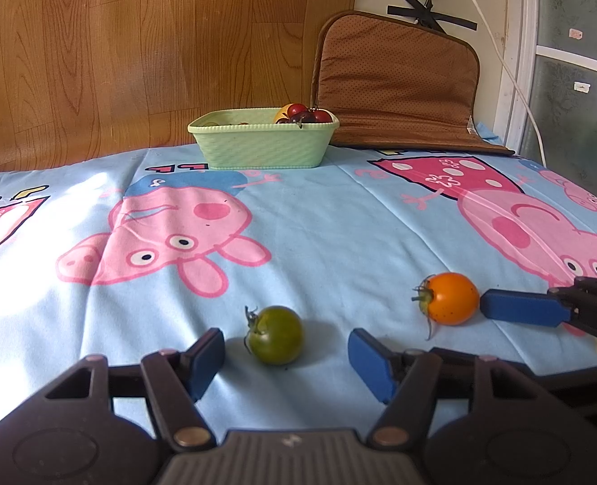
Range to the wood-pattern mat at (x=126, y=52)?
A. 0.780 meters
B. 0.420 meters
B.

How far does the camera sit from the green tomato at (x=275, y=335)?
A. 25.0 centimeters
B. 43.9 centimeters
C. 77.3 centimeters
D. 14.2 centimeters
D.

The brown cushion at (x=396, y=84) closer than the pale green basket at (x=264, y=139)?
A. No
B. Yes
A.

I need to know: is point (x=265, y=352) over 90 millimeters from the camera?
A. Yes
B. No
A.

